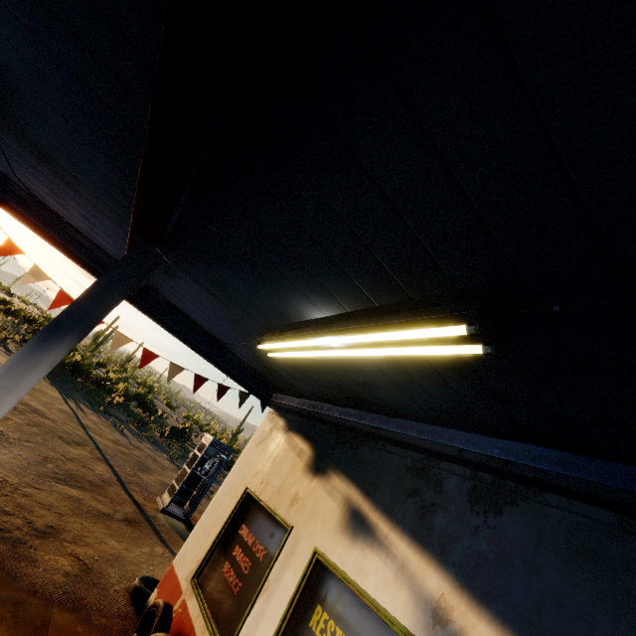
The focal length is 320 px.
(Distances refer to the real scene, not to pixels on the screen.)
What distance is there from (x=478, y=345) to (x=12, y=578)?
6.90 m

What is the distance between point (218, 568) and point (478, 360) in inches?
208

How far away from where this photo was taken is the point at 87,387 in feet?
80.4

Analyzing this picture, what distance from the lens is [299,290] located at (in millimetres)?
2779

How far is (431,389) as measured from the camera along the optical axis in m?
2.96

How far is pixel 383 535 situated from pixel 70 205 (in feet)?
18.2

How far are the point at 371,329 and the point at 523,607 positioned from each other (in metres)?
2.31

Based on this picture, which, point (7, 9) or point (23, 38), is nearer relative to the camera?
point (7, 9)

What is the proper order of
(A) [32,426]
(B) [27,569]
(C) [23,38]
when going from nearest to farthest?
(C) [23,38]
(B) [27,569]
(A) [32,426]

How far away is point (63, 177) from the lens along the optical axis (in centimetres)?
354

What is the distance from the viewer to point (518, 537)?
261cm

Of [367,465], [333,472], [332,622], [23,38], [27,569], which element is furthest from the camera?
[27,569]

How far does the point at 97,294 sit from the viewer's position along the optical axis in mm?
2861

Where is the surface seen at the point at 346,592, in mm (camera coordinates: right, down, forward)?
(298, 2888, 3342)

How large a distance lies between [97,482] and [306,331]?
412 inches

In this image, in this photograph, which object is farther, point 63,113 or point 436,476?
point 436,476

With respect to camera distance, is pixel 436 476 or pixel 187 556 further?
pixel 187 556

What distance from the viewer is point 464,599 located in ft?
8.48

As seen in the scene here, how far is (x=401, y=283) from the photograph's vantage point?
201cm

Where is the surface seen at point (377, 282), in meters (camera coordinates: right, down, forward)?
(0.40, -0.24, 2.13)

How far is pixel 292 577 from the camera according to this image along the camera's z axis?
3.86m

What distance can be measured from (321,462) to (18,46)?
17.3ft

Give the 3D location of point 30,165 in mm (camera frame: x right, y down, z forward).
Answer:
(-3410, -1808, 3770)
